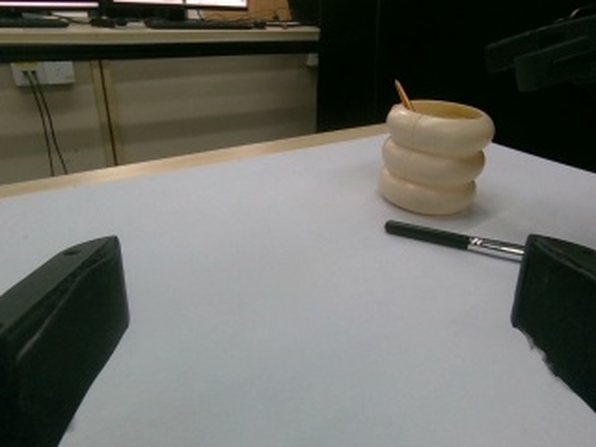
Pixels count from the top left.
Operator: Would rotating the camera to the left push the cream holder @ x=440, y=133 further from the centre of view? Return JSON.
Robot: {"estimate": "yes"}
Operator: Scanning sideways across the image, starting from which edge, left or right, would the cream holder @ x=440, y=133 turn up later? Return JSON.
Robot: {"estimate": "left"}
